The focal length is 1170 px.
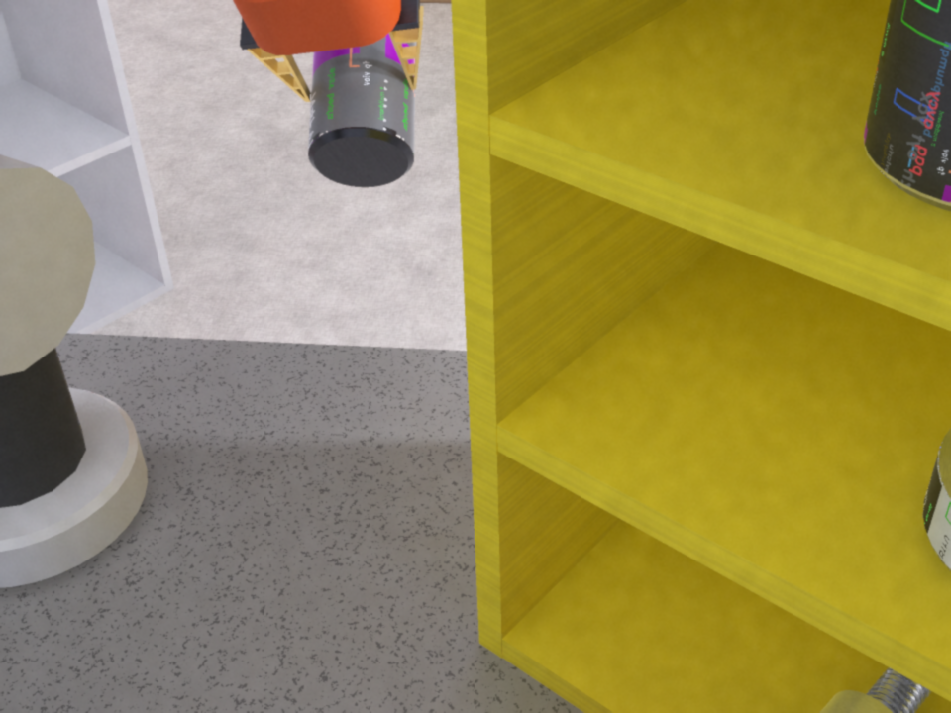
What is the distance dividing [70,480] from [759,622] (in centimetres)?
36.7

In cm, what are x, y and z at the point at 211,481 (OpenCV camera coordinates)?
(-15.3, 7.3, 67.6)

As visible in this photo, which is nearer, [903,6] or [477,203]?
[903,6]

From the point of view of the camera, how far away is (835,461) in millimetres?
455

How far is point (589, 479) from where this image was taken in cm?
45.5

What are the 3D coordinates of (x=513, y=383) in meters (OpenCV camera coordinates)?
(0.016, 0.011, 0.475)

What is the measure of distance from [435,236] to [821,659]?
1.52 m

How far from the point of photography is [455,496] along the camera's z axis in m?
0.66

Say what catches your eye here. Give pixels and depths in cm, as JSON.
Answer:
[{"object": "can", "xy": [362, 115], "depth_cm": 78.7}]

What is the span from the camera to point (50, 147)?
1.71m

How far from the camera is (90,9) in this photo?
1.62 meters

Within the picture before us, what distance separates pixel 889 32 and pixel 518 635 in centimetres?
34.0

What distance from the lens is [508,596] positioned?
551 millimetres

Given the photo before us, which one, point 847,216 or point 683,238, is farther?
point 683,238

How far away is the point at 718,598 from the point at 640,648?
2.01 inches

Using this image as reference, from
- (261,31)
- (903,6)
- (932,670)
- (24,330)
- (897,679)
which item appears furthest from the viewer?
(261,31)

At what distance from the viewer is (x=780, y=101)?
0.39m

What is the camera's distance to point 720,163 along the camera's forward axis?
1.183 ft
